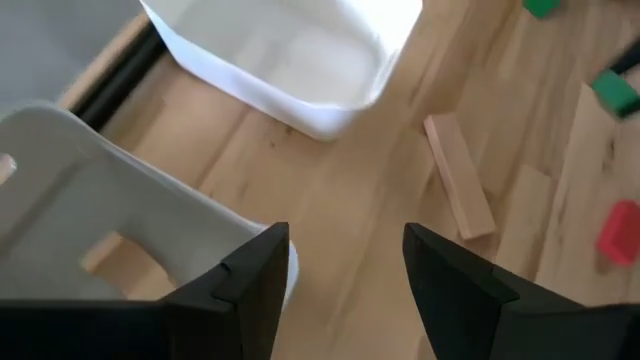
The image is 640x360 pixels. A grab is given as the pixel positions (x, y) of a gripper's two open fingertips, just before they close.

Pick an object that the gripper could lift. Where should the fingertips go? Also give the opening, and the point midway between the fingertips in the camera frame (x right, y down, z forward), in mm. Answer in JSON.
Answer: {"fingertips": [[424, 167], [475, 159]], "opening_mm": 57, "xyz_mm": [126, -20, 315]}

